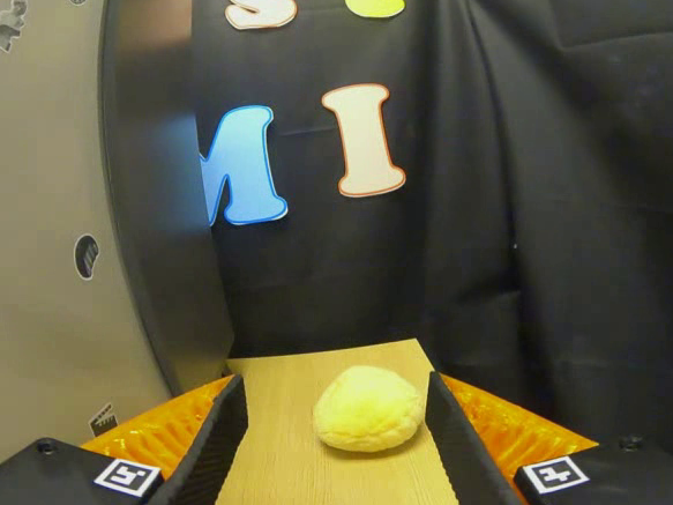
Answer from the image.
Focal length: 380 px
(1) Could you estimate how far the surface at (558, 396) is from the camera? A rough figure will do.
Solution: 71 centimeters
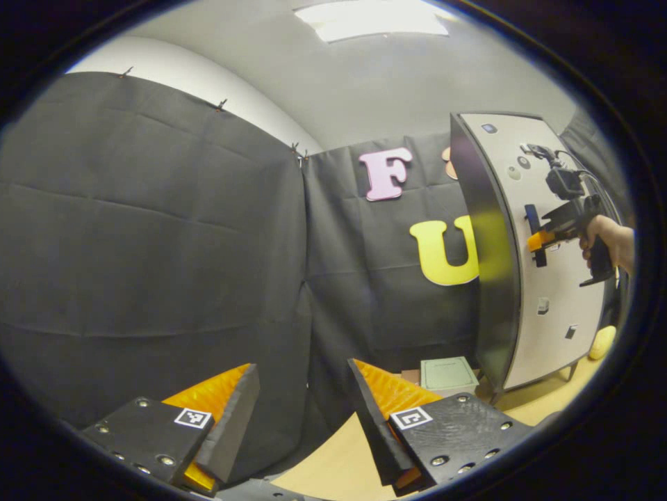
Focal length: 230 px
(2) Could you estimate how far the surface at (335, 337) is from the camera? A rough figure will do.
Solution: 99 centimeters
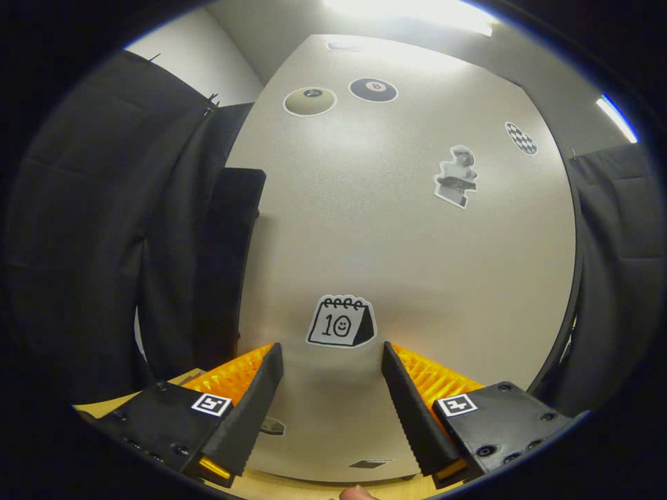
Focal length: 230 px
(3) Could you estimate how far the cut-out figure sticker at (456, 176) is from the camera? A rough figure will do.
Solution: 15 centimeters
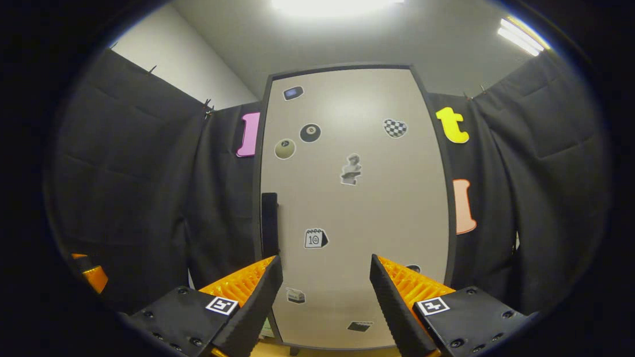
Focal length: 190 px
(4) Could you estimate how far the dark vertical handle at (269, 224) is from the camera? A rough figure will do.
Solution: 30 centimeters
